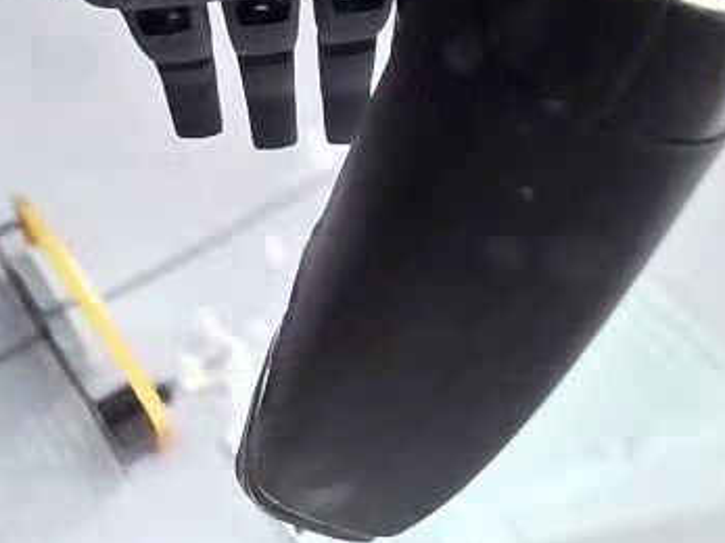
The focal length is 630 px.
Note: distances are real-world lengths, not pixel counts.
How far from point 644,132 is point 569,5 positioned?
12 millimetres

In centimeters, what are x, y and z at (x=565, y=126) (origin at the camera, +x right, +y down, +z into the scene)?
(1.6, -1.1, 5.0)

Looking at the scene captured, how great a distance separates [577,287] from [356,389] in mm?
27

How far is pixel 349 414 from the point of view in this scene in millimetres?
74

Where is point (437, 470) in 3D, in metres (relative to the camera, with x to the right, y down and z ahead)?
(0.009, 0.024, 0.079)

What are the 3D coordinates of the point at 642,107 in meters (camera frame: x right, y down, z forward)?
(0.021, -0.012, 0.048)

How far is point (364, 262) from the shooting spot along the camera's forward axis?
63 millimetres

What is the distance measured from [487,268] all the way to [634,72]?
21 millimetres

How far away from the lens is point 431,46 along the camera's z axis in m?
0.052

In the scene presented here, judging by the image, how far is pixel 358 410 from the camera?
0.073 metres

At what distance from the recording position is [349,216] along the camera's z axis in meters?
0.063

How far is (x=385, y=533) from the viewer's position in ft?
0.293

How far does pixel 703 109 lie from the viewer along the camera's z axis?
1.86 inches

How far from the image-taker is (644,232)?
0.181 feet

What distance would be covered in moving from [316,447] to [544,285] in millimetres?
36

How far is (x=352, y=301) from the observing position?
6.5cm
